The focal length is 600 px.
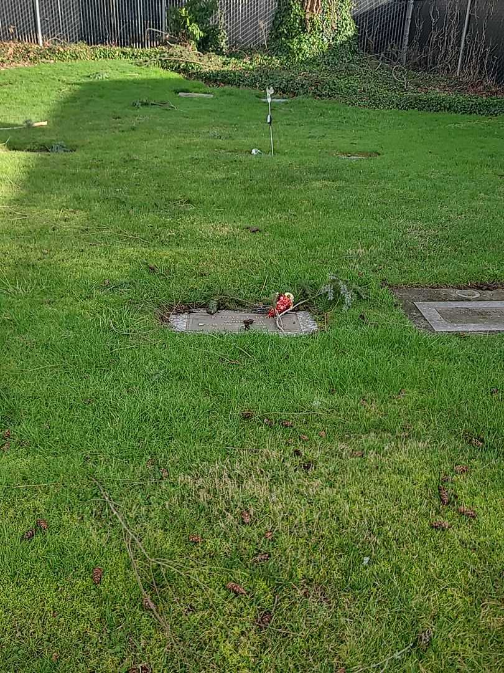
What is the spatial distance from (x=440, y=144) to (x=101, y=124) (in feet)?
16.3

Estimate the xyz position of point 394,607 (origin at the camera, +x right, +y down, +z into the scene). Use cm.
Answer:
(43, 81, 178)

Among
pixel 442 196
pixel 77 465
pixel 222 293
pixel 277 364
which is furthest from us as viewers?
pixel 442 196

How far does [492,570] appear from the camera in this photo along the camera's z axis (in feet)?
6.25

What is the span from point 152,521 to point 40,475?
19.8 inches

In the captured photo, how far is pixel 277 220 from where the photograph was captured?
5016 mm

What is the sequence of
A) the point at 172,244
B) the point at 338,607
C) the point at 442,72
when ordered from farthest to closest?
1. the point at 442,72
2. the point at 172,244
3. the point at 338,607

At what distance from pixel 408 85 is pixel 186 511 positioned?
13.2 metres

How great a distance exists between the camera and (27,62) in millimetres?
13781

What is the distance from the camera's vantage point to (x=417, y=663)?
164 centimetres

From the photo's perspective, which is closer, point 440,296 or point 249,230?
point 440,296

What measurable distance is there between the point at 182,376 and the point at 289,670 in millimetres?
1503

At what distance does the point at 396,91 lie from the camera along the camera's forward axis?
1256 centimetres

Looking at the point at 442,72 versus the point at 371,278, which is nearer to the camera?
the point at 371,278

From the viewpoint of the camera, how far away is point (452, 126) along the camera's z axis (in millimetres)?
9852

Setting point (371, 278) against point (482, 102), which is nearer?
point (371, 278)

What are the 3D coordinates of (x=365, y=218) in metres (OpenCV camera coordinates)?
(0.98, -1.02, 5.16)

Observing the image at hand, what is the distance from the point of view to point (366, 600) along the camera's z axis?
5.91 ft

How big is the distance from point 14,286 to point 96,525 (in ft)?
6.99

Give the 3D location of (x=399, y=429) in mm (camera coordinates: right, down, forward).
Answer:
(633, 396, 2553)

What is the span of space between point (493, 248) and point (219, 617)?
374 centimetres

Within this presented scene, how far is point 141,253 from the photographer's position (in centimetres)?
423

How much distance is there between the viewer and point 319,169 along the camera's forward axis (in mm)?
6727
